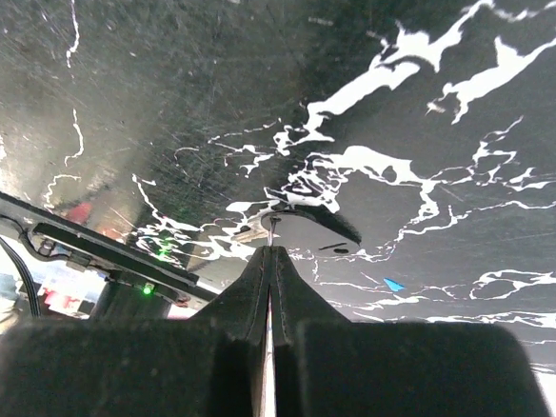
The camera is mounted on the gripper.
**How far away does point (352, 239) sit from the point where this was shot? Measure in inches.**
~6.2 inches

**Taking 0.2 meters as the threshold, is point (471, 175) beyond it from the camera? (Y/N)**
N

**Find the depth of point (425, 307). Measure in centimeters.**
~21.2 centimeters

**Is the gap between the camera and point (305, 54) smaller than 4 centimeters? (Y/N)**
N

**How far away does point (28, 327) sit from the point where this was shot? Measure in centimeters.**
~3.3 centimeters

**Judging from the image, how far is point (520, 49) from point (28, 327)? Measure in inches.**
~3.3 inches

